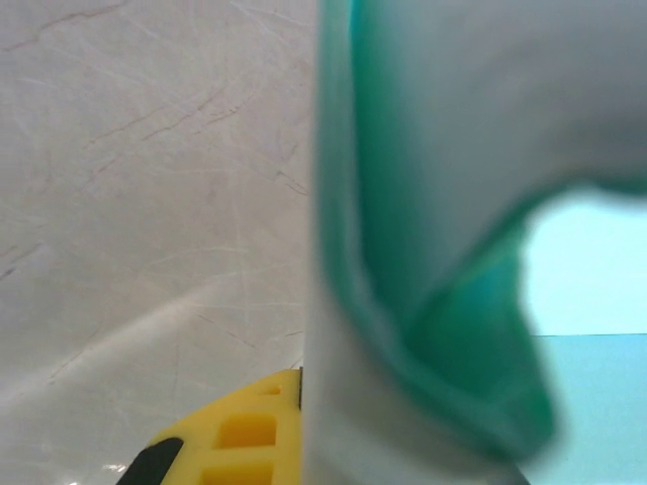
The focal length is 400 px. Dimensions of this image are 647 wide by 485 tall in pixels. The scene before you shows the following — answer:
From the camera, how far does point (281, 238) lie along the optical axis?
134 millimetres

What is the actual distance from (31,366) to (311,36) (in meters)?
0.127

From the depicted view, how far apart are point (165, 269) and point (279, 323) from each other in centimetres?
4.3

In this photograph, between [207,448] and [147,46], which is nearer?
[207,448]

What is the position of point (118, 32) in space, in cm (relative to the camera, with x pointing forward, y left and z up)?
(10.2, 5.2, 5.5)

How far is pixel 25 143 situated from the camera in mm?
94

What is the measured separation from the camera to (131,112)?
10.6 cm

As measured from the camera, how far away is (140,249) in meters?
0.111

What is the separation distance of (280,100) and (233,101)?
0.053 feet

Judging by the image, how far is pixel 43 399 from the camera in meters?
0.102

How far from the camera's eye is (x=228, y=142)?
121 millimetres

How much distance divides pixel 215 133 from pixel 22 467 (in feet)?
0.337

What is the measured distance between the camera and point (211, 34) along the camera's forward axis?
114 millimetres

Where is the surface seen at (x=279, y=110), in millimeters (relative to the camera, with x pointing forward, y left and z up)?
(128, 12, 43)

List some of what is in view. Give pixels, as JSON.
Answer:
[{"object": "paper box", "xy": [445, 182]}]

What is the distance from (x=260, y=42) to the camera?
4.81 inches

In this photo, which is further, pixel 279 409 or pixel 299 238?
pixel 299 238

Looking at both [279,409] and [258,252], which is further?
[258,252]
